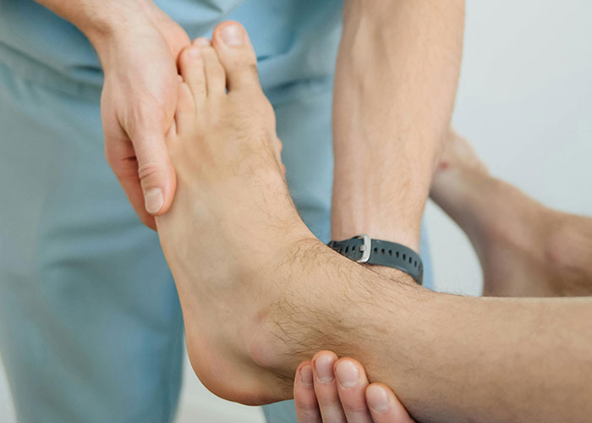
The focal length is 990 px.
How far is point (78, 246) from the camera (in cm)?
75.4
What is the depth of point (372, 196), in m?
0.676
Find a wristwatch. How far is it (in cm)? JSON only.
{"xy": [381, 255], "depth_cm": 64.8}
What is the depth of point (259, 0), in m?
0.732
